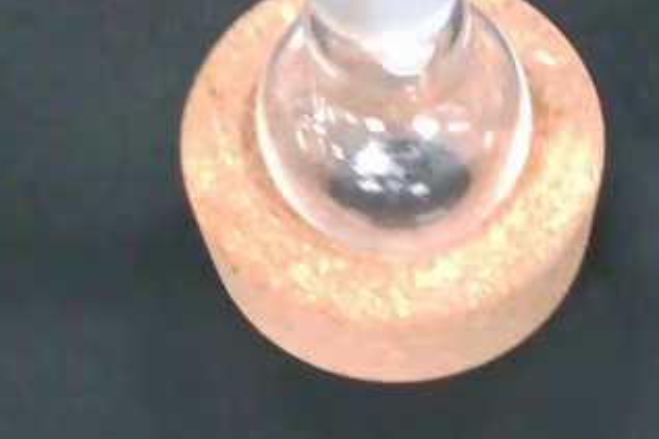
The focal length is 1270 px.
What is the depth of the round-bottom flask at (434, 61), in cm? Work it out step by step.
Actual size ≈ 4.3 cm
Edge pixels: (279, 46), (523, 71)
Apparent size = √((523 − 279)² + (71 − 46)²) = 245 px
Distance from the camera = focal length × actual size / apparent size = 1270 × 4.3 / 245 = 22.3 cm
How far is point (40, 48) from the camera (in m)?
0.273
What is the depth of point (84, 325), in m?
0.247
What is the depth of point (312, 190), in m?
0.222
